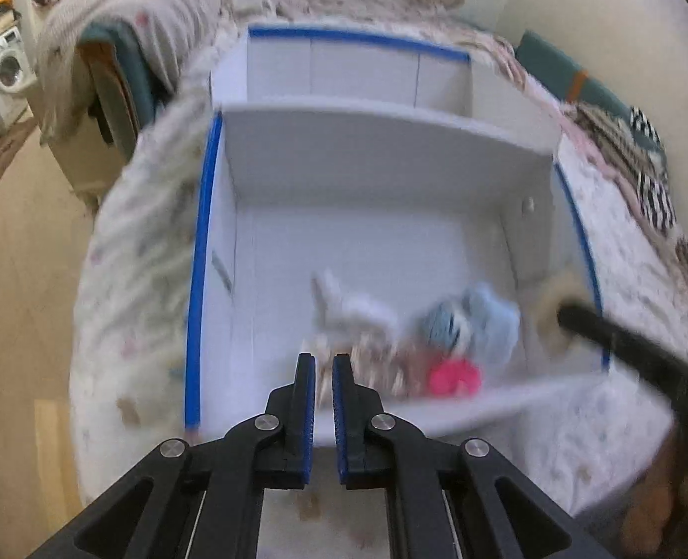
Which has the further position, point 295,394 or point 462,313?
point 462,313

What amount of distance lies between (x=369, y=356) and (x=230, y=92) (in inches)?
10.88

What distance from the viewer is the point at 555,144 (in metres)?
0.254

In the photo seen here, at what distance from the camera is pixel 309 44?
336 millimetres

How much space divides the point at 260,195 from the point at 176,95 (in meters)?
0.296

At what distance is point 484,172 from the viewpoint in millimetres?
293

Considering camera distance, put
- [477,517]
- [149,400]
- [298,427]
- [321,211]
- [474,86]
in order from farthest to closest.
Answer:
[474,86]
[321,211]
[149,400]
[298,427]
[477,517]

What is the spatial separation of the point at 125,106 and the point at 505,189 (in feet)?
1.844

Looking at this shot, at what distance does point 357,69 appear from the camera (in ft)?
1.213

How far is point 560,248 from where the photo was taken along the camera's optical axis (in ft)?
0.863

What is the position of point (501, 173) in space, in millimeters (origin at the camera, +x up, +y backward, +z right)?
(116, -294, 176)

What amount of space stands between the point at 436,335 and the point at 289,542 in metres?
0.224

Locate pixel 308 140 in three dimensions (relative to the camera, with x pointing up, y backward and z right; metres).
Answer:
(0.119, -0.242, -0.029)

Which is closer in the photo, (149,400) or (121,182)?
(149,400)

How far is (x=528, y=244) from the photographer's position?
1.038 ft

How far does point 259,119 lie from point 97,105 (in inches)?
23.71

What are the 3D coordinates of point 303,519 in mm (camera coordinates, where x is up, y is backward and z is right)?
(-201, -197, -30)

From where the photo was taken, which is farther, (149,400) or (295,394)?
(149,400)

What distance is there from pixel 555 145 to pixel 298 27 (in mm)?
364

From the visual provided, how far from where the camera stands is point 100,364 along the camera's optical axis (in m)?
0.222

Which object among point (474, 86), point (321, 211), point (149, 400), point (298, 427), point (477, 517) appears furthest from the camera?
point (474, 86)

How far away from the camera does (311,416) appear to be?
8.4 centimetres

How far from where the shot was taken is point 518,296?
0.329m
